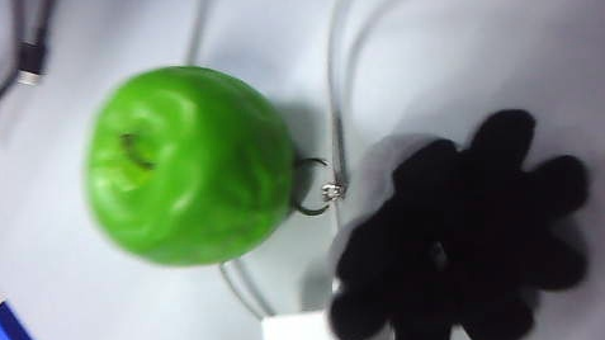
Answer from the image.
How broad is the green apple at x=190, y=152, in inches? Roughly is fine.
About 3 in across.

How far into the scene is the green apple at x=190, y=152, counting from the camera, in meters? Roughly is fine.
Roughly 0.20 m.

